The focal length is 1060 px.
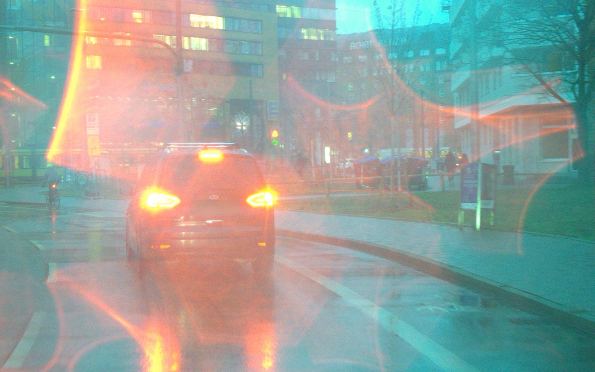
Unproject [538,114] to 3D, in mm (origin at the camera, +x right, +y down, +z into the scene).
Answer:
(12676, -3532, 55500)

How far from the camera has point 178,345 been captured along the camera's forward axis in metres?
13.2

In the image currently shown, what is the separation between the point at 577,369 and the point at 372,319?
3.07 metres

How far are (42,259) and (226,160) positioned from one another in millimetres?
34816

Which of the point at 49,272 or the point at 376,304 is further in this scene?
the point at 49,272

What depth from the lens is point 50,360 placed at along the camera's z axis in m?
8.60

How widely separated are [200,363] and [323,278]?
1.89 metres

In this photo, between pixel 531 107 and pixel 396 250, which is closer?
pixel 396 250

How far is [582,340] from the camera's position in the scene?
32.6ft

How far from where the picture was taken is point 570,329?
1033 cm

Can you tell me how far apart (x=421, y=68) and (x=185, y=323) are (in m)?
16.3

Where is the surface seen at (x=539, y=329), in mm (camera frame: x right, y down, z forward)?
(2392, 1433, 10423)

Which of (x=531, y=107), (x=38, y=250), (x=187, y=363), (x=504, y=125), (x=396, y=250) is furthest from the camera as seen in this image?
(x=504, y=125)

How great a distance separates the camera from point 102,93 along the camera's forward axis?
4718cm

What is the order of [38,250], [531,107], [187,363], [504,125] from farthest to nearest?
1. [504,125]
2. [531,107]
3. [38,250]
4. [187,363]

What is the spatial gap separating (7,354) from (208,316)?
4688mm

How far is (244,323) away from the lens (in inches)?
523

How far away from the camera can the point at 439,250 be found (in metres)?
16.7

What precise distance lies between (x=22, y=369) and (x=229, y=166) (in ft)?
18.7

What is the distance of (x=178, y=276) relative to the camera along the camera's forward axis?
1318 cm

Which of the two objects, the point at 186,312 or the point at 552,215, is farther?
the point at 552,215

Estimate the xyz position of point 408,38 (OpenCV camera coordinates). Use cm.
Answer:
(302, -380, 2829)

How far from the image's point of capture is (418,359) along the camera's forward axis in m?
8.57
